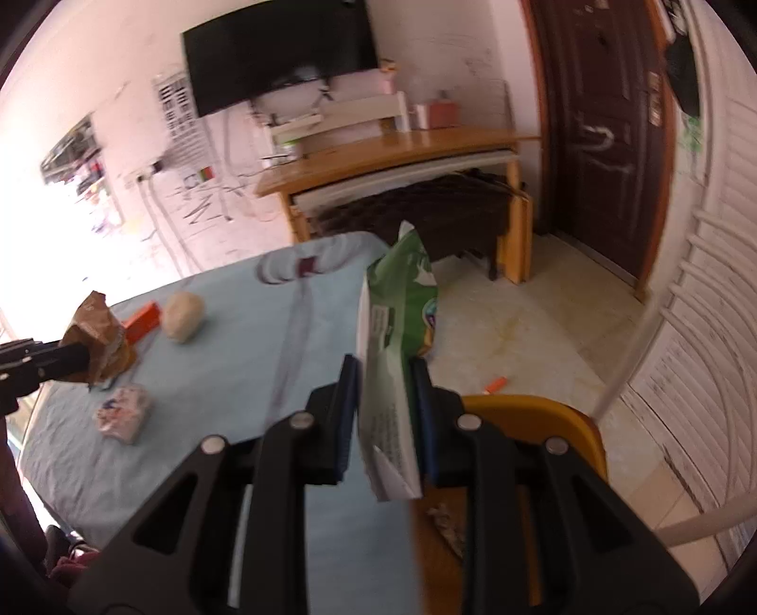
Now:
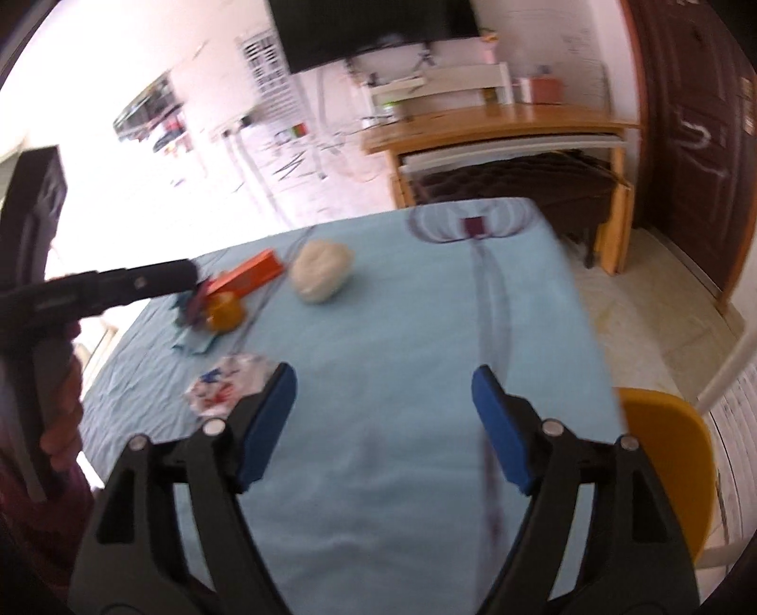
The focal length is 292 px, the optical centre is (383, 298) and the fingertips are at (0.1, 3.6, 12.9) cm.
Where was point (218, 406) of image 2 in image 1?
[110, 424]
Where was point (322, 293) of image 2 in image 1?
[181, 335]
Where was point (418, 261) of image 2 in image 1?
[255, 302]
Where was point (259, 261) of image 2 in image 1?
[145, 312]
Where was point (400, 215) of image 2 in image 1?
[253, 262]
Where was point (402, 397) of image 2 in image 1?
[219, 411]
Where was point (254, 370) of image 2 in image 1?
[134, 397]
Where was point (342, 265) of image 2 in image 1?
[195, 312]
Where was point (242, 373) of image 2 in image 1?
[127, 400]
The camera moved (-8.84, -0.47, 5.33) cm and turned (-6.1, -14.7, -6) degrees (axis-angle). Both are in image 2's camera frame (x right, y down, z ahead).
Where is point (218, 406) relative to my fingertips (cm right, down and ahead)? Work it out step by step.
Match in image 1: (110, 424)
Lens distortion: too large to triangulate
Estimated depth ≈ 16.3 cm
Right of the camera ≈ -11.0 cm
Down from the camera ≈ 7.3 cm
From the fingertips = (right, down, depth) - fingertips = (-11.0, 7.3, 16.3) - (0.1, 3.6, 12.9) = (-11.1, 3.7, 3.4) cm
Between the fingers? no
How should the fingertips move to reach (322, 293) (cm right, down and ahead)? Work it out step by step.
Match in image 1: (181, 335)
Lens distortion: too large to triangulate
Estimated depth ≈ 23.4 cm
Right of the camera = (x - centre x) · depth / focal length = (322 - 383) · 23.4 / 292 = -4.9 cm
Down from the camera = (y - centre y) · depth / focal length = (293 - 298) · 23.4 / 292 = -0.4 cm
From the fingertips = (right, down, depth) - fingertips = (-4.9, -0.4, 23.4) - (0.1, 3.6, 12.9) = (-5.0, -4.0, 10.5) cm
Between the fingers? no
